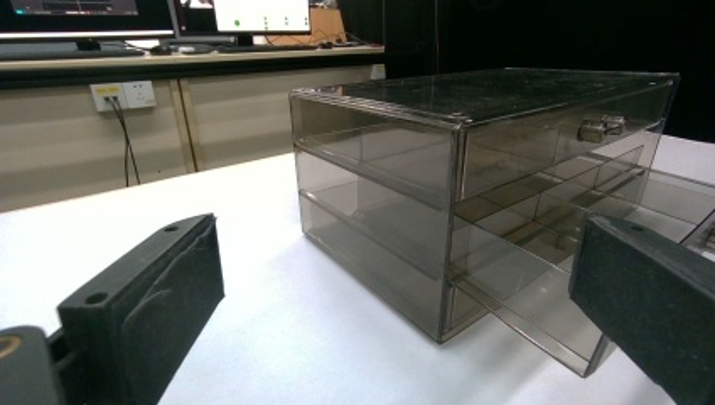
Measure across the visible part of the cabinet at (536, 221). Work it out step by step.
Actual size ≈ 26.3 cm
Endpoints: (313, 242), (688, 208)
Apparent size = √((688 - 313)² + (242 - 208)²) = 377 px
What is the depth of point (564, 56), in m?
0.833
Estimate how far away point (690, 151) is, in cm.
44.4
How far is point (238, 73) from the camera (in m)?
1.148
